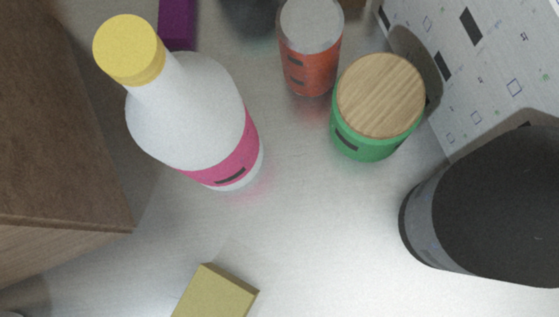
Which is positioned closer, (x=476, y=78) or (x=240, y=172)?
(x=476, y=78)

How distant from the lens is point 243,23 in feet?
1.90

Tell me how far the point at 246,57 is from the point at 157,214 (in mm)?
180

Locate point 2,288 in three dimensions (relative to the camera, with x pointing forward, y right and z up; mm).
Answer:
(550, -268, -126)

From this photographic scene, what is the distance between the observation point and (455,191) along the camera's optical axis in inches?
12.76

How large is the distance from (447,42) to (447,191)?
0.13m

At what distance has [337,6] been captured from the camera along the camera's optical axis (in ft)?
1.43

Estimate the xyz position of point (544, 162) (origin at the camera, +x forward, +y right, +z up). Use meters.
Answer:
(0.270, 0.126, -0.002)

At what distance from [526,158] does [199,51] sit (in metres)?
0.37

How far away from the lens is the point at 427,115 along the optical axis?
54.6 cm

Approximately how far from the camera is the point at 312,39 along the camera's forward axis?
43.1 centimetres

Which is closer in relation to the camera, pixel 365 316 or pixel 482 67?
pixel 482 67

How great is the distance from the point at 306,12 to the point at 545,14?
0.19m

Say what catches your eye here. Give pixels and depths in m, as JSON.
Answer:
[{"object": "jar", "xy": [376, 106], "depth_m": 0.434}, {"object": "can", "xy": [310, 43], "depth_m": 0.430}, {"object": "bottle", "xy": [180, 105], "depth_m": 0.323}]

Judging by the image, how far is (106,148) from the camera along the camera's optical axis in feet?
1.84

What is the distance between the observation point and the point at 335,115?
45.4 centimetres

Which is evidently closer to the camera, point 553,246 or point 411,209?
point 553,246

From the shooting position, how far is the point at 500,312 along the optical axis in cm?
52.0
